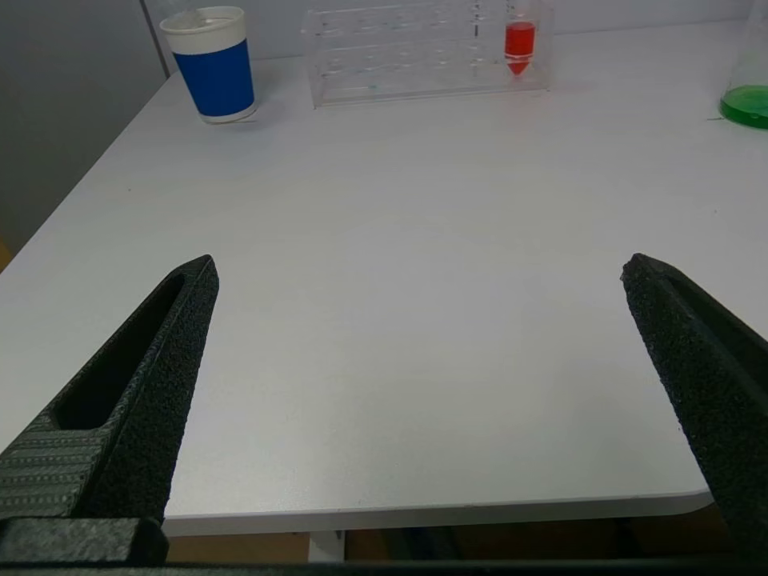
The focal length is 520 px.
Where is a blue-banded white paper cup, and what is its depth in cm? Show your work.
Position in the image: (207, 41)
Endpoints: (180, 69), (249, 60)
Size in pixels = √((249 − 180)² + (69 − 60)²) = 70 px
Real size ≈ 6.6 cm
Distance from the camera = focal length × real size ÷ size in pixels = 520 × 6.6 ÷ 70 = 49.0 cm
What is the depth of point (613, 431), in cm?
23.2
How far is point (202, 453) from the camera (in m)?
0.24
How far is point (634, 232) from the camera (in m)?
0.34
